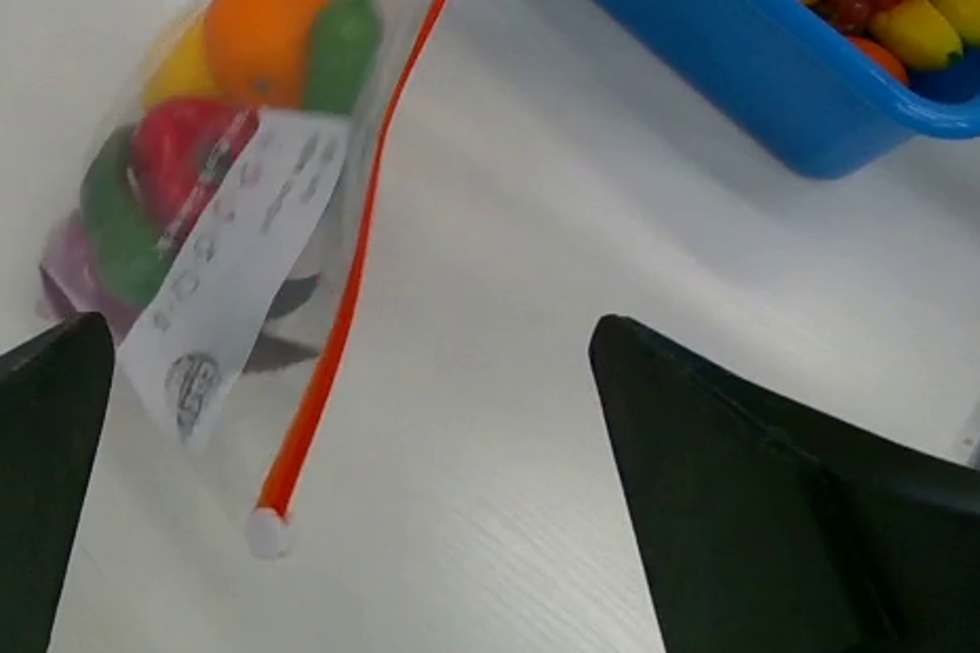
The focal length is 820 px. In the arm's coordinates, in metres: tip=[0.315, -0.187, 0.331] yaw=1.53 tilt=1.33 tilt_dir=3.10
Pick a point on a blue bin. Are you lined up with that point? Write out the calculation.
Blue bin: at (753, 49)
Going straight down, the gripper lands at: (367, 539)
Gap right in the picture ≈ 0.224 m
Gap up in the picture ≈ 0.261 m
Picture right, in the arm's axes = (cos(yaw), sin(yaw)) = (cos(1.53), sin(1.53)) = (0.041, 0.999)
Picture up, in the arm's axes = (-sin(yaw), cos(yaw)) = (-0.999, 0.041)
Move = gap right × picture right + gap up × picture up = 0.224 × (0.041, 0.999) + 0.261 × (-0.999, 0.041) = (-0.252, 0.234) m
Goal = tip + move = (0.315, -0.187) + (-0.252, 0.234) = (0.063, 0.047) m
Length of the move = √((-0.252)² + 0.234²) = 0.344 m
Lined up (within 0.02 m)? 0.344 ≥ 0.02, so no
